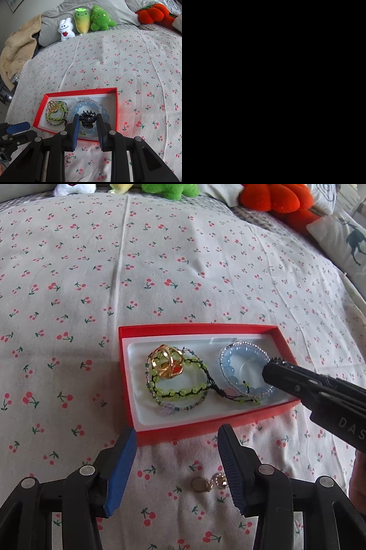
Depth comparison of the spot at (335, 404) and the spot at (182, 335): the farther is the spot at (182, 335).
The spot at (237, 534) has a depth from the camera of 148 millimeters.
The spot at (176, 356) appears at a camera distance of 185 millimeters.
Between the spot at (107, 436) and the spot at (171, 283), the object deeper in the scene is the spot at (171, 283).
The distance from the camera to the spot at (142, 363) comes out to 172 millimeters.
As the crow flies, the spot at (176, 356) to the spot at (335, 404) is 134 millimeters.
